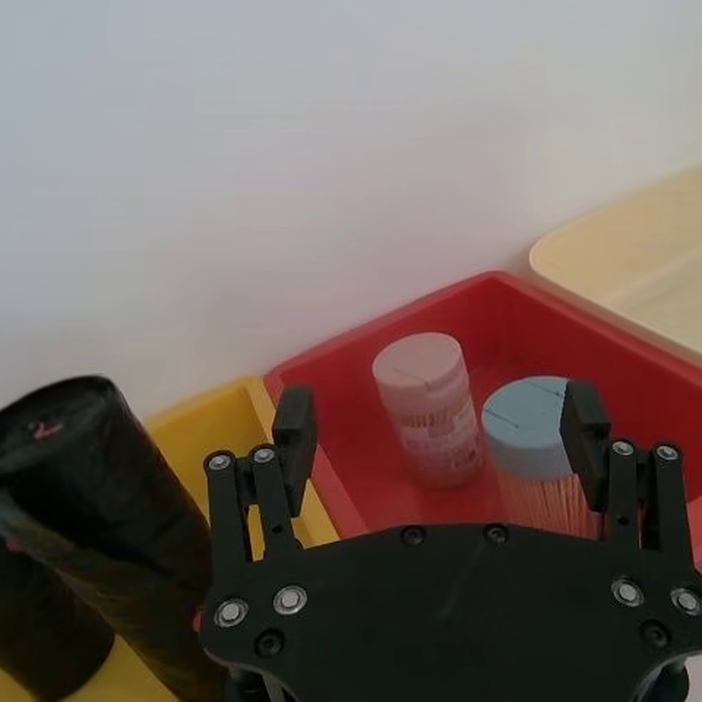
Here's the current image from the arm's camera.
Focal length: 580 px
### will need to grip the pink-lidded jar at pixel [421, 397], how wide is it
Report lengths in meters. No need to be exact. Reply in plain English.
Width-wise, the pink-lidded jar at pixel [421, 397] comes in at 0.04 m.

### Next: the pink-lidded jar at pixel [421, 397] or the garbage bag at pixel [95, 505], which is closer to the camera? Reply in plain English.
Of the pink-lidded jar at pixel [421, 397] and the garbage bag at pixel [95, 505], nearest the camera position is the garbage bag.

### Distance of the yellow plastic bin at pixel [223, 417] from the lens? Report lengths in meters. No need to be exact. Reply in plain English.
The depth at the yellow plastic bin at pixel [223, 417] is 0.36 m.

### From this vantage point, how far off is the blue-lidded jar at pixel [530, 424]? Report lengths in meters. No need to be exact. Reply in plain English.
Seen from the camera, the blue-lidded jar at pixel [530, 424] lies at a depth of 0.25 m.

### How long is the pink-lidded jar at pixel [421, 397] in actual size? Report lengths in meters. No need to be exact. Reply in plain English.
Along its longest axis, the pink-lidded jar at pixel [421, 397] measures 0.09 m.

